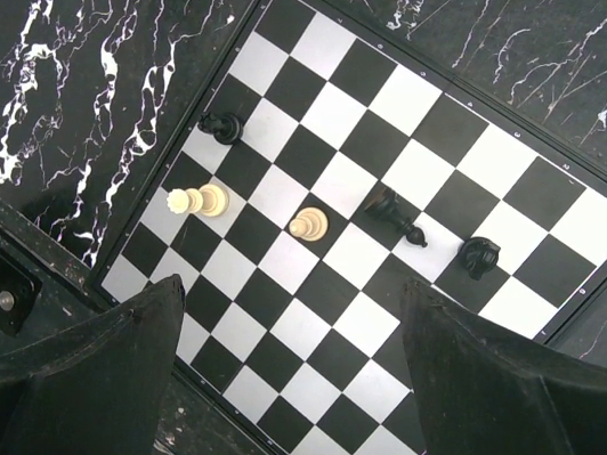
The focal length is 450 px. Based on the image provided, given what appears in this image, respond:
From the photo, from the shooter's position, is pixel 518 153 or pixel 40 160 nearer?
pixel 518 153

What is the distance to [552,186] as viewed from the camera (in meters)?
0.28

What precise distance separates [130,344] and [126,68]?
13.96 inches

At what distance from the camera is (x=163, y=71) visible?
37.9cm

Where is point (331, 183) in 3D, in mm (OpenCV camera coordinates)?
(20, -32, 324)

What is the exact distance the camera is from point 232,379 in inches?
14.14

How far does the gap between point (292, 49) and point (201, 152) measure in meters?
0.10

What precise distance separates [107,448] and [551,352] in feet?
0.29

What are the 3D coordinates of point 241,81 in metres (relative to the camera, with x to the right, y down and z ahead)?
(-0.047, -0.111, 0.338)

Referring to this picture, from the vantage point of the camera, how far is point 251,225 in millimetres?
343

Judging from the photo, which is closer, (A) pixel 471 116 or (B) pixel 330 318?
(A) pixel 471 116

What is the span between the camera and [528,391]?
0.07 m

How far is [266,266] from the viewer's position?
1.123 ft

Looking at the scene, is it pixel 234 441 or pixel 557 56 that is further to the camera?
pixel 234 441

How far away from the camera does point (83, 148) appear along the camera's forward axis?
40.9 cm

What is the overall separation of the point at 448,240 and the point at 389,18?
0.542 ft

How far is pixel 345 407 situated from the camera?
0.33 metres

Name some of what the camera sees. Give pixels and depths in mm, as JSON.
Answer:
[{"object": "chessboard", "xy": [419, 168], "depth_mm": 306}]
